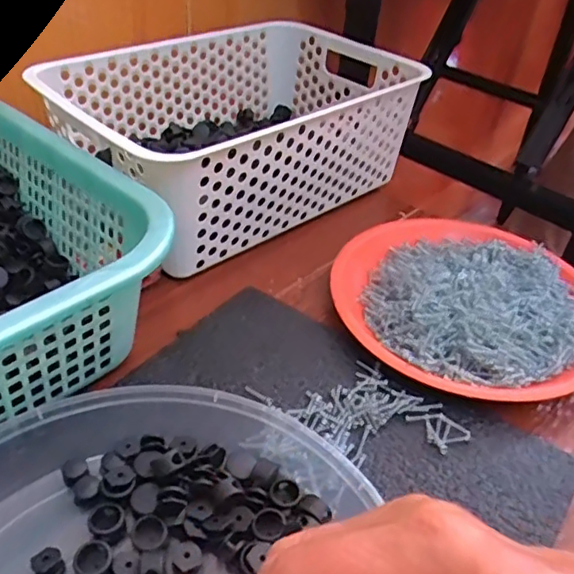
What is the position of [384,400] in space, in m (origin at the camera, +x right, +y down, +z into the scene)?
(0.059, 0.069, 0.355)

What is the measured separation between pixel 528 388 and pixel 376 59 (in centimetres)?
34.5

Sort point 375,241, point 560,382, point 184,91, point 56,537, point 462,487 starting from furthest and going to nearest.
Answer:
1. point 184,91
2. point 375,241
3. point 560,382
4. point 462,487
5. point 56,537

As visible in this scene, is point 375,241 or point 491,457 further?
point 375,241

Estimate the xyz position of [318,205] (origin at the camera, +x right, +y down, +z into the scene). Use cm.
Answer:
(2.8, -7.2, 51.7)

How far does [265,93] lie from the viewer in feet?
2.113

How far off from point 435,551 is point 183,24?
60.4 centimetres

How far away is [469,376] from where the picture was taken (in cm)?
36.4

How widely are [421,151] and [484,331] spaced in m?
0.377

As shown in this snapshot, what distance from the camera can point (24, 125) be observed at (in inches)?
16.34

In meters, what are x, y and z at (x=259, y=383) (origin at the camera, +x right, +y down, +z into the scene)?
(-0.017, 0.061, 0.370)

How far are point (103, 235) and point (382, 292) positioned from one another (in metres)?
0.200

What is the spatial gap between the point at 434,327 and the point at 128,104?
0.352 m

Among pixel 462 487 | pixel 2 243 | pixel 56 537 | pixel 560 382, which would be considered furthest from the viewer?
pixel 2 243

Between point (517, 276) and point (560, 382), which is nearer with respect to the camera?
point (560, 382)

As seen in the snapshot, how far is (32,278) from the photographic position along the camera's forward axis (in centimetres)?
40.6

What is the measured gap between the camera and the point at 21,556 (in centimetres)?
27.7

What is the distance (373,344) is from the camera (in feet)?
1.241

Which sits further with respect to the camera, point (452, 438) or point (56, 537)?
point (452, 438)

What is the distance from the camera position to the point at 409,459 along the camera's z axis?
0.331 meters

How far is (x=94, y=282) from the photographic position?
29.1 centimetres

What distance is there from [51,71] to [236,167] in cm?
19.4

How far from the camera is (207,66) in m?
0.582
